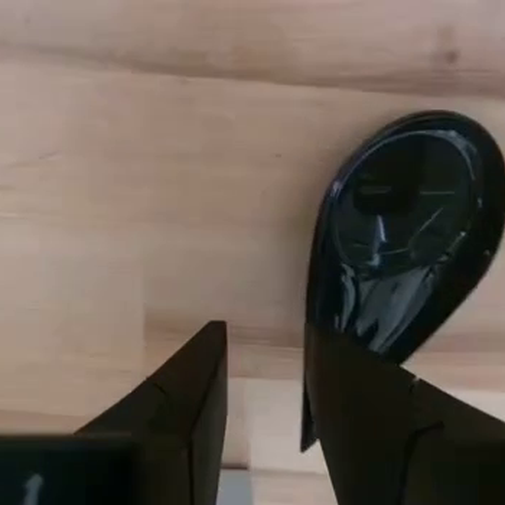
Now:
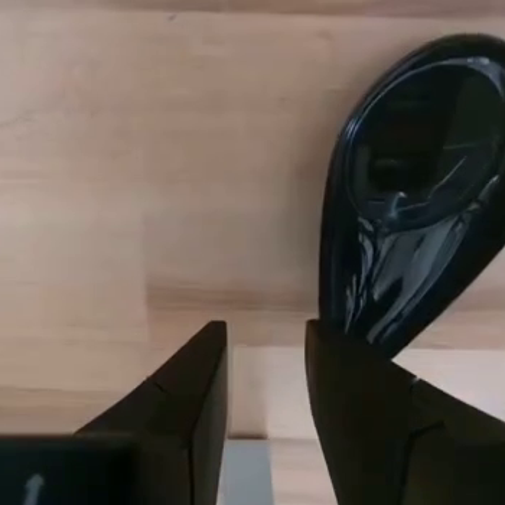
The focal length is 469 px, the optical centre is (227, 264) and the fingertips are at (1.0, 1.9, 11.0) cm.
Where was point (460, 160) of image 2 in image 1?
[432, 217]
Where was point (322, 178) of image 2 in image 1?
[310, 227]
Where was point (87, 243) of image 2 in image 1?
[90, 275]
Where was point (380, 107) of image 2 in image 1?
[363, 167]
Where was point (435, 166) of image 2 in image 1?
[409, 220]
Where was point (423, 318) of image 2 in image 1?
[402, 352]
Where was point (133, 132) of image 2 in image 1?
[141, 177]
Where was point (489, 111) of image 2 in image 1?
[457, 177]
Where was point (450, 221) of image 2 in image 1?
[423, 271]
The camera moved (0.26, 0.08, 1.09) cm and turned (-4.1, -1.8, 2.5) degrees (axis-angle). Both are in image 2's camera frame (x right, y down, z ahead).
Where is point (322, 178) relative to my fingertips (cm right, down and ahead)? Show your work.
Match in image 1: (310, 227)
Lens distortion: small
Without the rotation = (310, 227) rotated by (4.1, 1.8, -2.5) degrees = (324, 189)
Disparity in y = 189 − 178 = 11 px
Pixels from centre = 189 − 264 = -75 px
Depth = (focal length × move down − pixels from centre × move ahead) ÷ disparity = (469 × 0.08 − (-75) × 1.09) ÷ 11 = (37.52 − (-81.75)) ÷ 11 = 119.27 ÷ 11 = 10.8 cm
Right of the camera = (x − centre x) × depth ÷ focal length = (322 − 227) × 10.8 ÷ 469 = 2.2 cm
Down from the camera = (y − centre y) × depth ÷ focal length = (178 − 264) × 10.8 ÷ 469 = -2.0 cm
Offset = (right, down, depth) − fingertips = (2.2, -2.0, 10.8) − (1.0, 1.9, 11.0) = (1.2, -3.9, -0.2) cm
Between the fingers? no
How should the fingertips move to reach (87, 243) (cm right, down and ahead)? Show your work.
Match in image 1: (90, 275)
Lens distortion: small
Without the rotation = (90, 275) rotated by (4.1, 1.8, -2.5) degrees = (106, 247)
Disparity in x = 106 − 87 = 19 px
Pixels from centre = 106 − 227 = -121 px
Depth = (focal length × move right − pixels from centre × move ahead) ÷ disparity = (469 × 0.26 − (-121) × 1.09) ÷ 19 = (121.94 − (-131.89)) ÷ 19 = 253.83 ÷ 19 = 13.4 cm
Right of the camera = (x − centre x) × depth ÷ focal length = (87 − 227) × 13.4 ÷ 469 = -4.0 cm
Down from the camera = (y − centre y) × depth ÷ focal length = (243 − 264) × 13.4 ÷ 469 = -0.6 cm
Offset = (right, down, depth) − fingertips = (-4.0, -0.6, 13.4) − (1.0, 1.9, 11.0) = (-5.0, -2.5, 2.4) cm
Between the fingers? no
